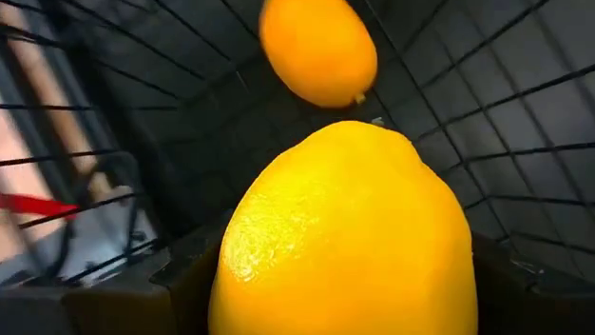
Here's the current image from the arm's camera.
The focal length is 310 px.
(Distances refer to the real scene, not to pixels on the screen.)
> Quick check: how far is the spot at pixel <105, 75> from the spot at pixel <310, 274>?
roughly 26.2 cm
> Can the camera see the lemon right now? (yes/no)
yes
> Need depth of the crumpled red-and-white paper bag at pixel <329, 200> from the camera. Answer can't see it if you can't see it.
can't see it
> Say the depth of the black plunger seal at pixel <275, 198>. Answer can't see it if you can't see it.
can't see it
